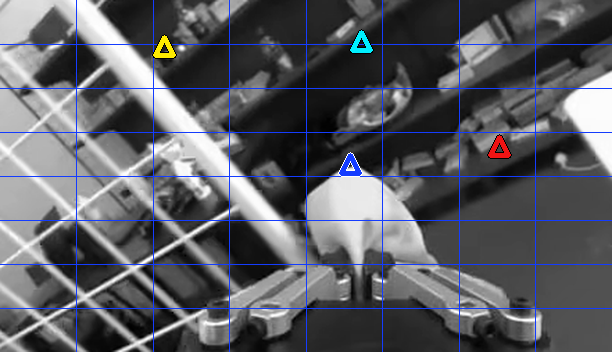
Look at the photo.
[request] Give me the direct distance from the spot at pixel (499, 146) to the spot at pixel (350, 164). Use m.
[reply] approx. 0.61 m
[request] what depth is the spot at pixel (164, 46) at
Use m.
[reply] approx. 1.86 m
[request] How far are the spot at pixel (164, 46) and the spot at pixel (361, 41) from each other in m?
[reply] approx. 0.80 m
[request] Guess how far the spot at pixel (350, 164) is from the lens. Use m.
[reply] approx. 1.91 m
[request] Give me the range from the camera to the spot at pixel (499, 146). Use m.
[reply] approx. 1.81 m
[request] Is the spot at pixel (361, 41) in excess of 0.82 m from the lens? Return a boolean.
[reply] true
